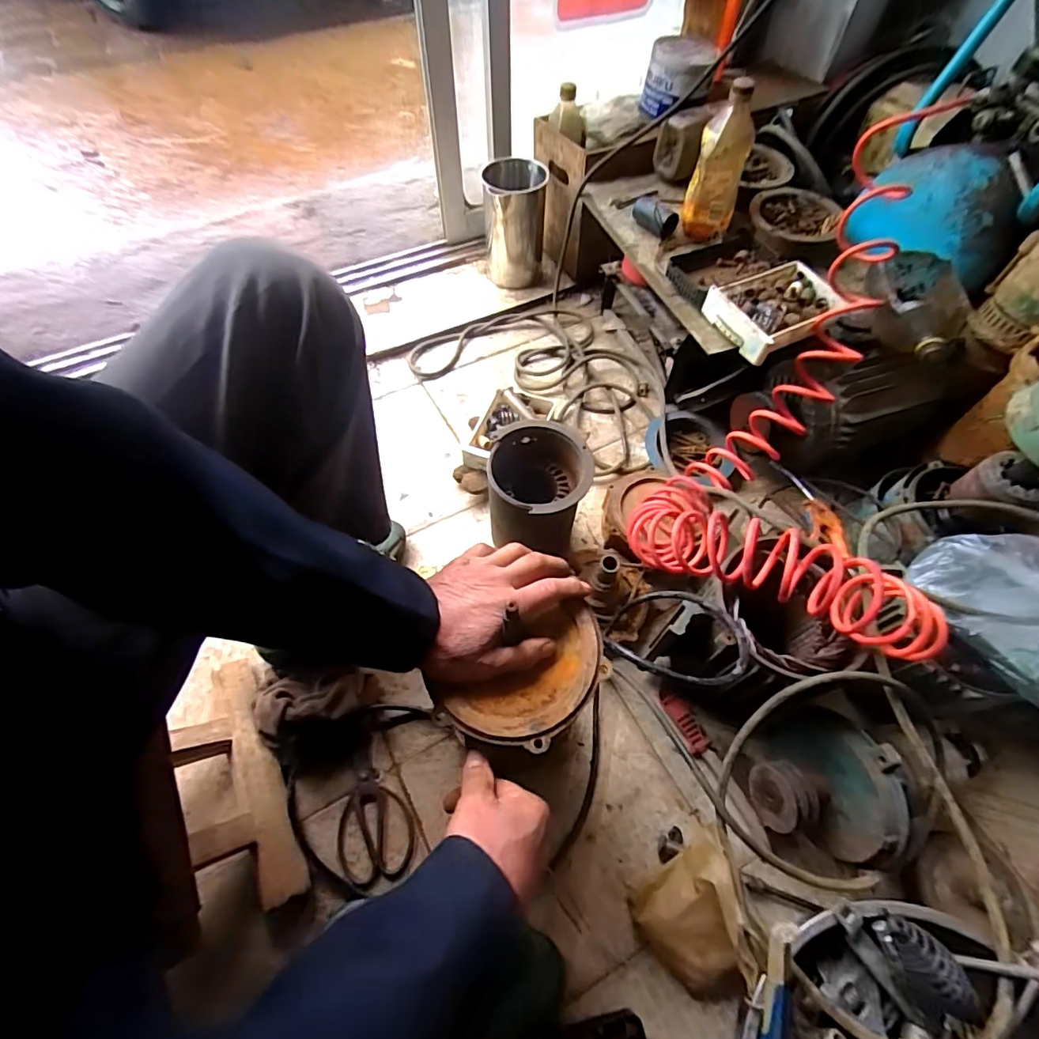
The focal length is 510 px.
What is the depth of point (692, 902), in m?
0.49
